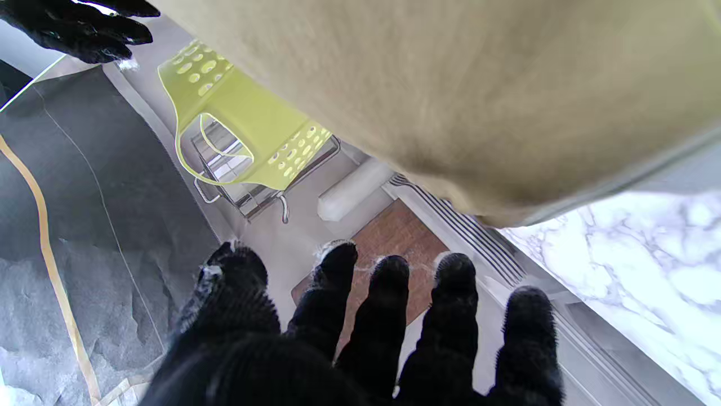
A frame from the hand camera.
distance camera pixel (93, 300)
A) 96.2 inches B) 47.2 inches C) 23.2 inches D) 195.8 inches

C) 23.2 inches

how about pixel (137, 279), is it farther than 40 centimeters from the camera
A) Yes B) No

A) Yes

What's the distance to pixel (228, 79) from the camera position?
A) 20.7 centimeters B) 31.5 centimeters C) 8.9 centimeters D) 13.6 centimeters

B) 31.5 centimeters

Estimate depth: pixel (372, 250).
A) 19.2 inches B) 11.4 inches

A) 19.2 inches

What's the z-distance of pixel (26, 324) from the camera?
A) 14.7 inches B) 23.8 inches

B) 23.8 inches

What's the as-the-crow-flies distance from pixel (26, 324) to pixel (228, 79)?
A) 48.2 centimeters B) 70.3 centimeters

B) 70.3 centimeters

